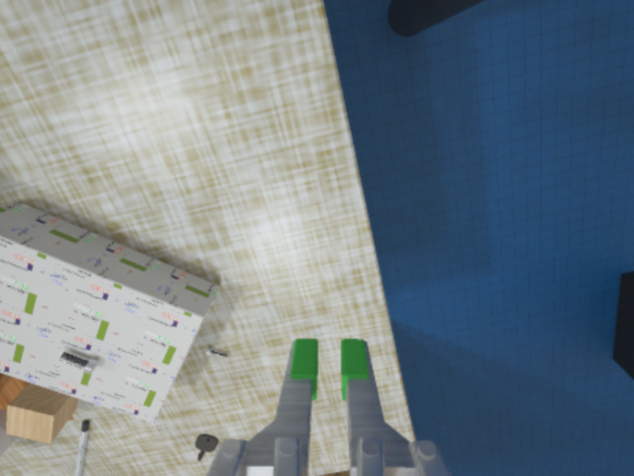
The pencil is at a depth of 40 centimeters.
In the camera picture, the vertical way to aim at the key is down.
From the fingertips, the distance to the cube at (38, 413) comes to 35 centimeters.
